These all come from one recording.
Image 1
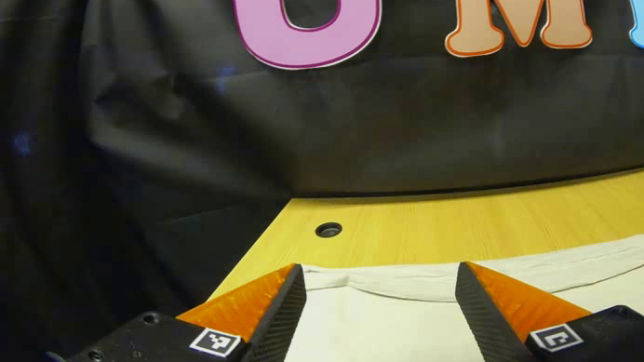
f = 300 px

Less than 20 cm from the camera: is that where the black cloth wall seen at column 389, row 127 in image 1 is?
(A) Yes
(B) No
B
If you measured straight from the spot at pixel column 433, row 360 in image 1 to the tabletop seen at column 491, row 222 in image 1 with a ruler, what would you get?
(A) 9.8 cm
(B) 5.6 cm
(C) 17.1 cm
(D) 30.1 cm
D
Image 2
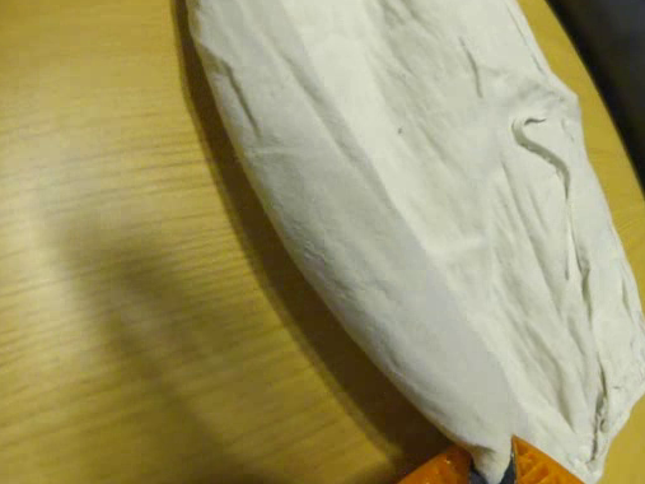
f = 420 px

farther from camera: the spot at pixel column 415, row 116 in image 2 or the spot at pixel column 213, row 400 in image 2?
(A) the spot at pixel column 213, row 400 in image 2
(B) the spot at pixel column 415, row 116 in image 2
B
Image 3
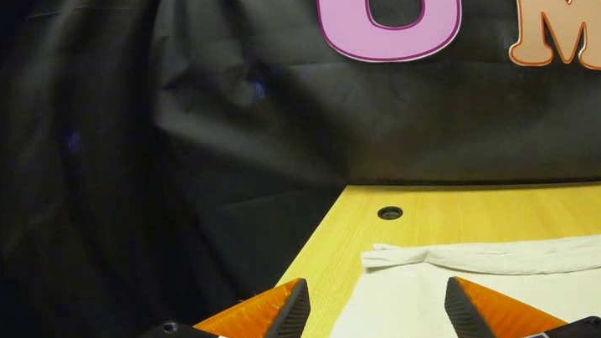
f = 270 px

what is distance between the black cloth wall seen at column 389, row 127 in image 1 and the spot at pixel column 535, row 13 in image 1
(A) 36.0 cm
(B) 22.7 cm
A
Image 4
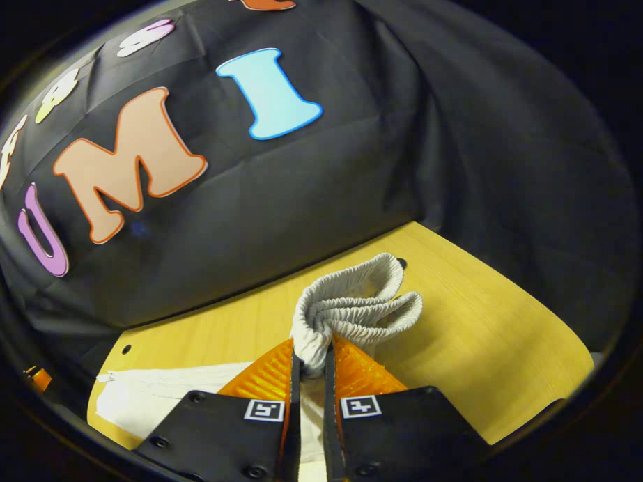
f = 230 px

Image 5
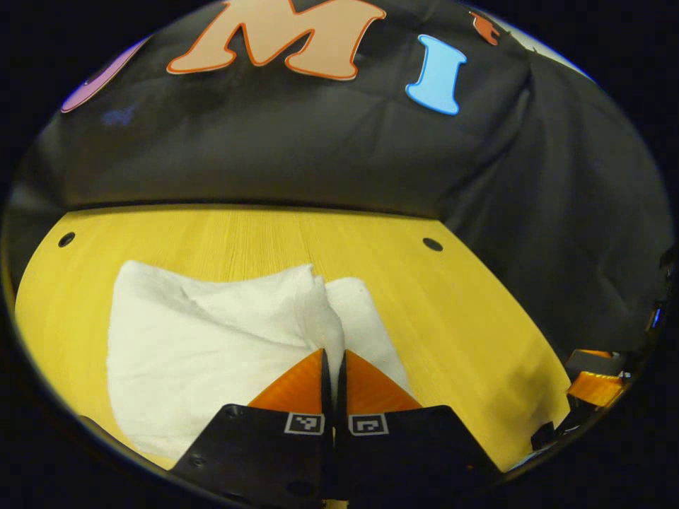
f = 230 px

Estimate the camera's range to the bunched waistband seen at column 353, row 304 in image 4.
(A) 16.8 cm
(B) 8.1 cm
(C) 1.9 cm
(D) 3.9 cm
A
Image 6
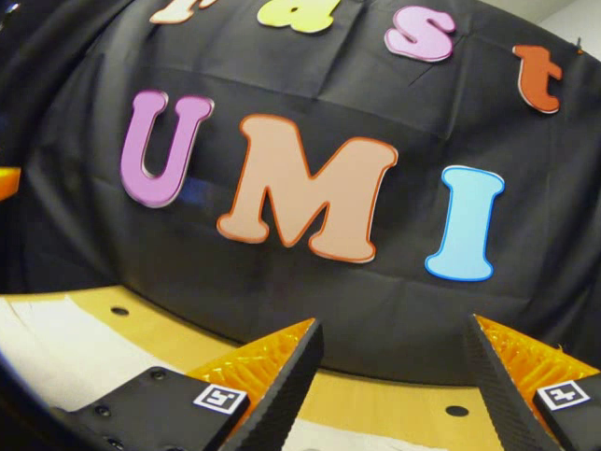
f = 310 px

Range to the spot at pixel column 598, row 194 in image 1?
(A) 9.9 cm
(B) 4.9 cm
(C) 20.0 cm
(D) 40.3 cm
D
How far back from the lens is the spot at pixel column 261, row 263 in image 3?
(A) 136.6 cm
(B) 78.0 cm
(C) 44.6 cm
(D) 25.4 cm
B
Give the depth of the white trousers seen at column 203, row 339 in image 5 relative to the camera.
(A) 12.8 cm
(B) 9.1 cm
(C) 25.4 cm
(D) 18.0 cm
D
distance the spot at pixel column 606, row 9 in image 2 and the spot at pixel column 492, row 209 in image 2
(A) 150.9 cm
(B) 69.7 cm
B
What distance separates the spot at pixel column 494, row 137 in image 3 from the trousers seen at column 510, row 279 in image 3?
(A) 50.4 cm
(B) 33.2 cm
B
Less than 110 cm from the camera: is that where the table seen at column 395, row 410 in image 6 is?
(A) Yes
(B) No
A
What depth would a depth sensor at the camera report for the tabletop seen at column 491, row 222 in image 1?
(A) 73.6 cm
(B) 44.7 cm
B
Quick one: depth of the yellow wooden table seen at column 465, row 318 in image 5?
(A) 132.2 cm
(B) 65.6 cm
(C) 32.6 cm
C
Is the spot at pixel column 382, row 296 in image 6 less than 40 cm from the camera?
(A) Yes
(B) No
B
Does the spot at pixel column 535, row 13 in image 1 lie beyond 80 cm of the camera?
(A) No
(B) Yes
A
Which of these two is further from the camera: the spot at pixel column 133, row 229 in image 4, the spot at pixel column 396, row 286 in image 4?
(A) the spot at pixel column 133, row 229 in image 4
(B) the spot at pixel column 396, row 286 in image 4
A
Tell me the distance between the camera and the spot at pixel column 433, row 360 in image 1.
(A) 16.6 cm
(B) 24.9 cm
B
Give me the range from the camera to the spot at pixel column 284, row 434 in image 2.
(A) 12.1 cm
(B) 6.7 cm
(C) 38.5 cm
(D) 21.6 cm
A
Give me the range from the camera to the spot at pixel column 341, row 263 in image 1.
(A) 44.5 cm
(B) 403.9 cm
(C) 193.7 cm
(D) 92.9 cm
A
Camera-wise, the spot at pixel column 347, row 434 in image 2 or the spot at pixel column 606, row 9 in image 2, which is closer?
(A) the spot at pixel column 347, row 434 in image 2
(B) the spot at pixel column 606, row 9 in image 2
A
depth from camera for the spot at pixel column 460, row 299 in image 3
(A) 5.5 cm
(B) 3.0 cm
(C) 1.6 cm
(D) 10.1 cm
D
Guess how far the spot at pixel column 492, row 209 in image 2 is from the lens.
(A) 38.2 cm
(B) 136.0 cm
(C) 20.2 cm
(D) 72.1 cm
C
